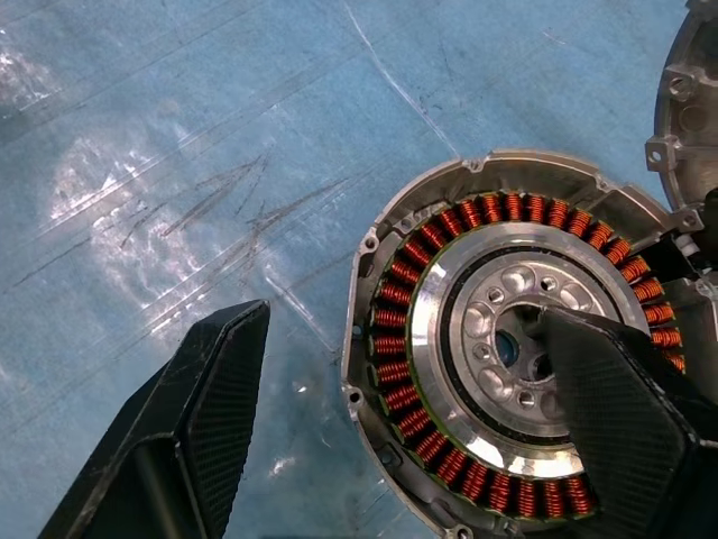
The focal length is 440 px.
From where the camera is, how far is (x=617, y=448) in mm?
73

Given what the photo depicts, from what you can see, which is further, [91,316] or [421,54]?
[421,54]

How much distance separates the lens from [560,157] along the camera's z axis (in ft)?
0.376

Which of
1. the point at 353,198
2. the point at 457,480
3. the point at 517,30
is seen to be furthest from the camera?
the point at 517,30

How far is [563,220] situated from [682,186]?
0.031 meters

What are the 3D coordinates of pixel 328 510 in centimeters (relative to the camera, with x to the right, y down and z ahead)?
(-0.7, 6.4, 11.8)

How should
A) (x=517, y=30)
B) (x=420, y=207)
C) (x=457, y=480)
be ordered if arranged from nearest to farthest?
(x=457, y=480), (x=420, y=207), (x=517, y=30)

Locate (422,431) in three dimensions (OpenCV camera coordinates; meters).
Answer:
(0.015, 0.036, 0.101)

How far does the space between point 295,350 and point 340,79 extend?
0.095 meters

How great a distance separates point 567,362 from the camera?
8.8 cm

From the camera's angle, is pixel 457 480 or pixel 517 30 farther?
pixel 517 30

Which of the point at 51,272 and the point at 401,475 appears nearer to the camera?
the point at 401,475

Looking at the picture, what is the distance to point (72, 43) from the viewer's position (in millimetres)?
148

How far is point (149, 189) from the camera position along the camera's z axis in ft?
0.451

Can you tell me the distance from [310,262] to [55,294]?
74 mm

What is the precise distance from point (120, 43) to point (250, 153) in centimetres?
6.1

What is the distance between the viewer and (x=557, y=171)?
11.6 centimetres

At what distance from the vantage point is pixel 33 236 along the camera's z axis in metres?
0.130

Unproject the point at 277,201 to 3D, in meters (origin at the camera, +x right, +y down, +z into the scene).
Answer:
(-0.024, -0.022, 0.141)

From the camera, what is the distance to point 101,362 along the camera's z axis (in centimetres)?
12.3

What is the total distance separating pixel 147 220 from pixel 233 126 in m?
0.041

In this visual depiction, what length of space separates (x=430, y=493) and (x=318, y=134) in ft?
0.366

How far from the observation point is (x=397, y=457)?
103 millimetres
